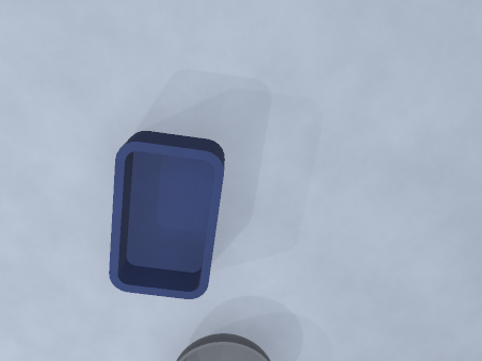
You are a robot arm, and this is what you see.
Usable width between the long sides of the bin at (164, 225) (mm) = 62
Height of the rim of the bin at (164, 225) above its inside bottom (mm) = 29
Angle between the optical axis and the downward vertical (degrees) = 18
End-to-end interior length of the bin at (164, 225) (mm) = 105
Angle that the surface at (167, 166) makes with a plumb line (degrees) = 90
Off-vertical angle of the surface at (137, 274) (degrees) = 0
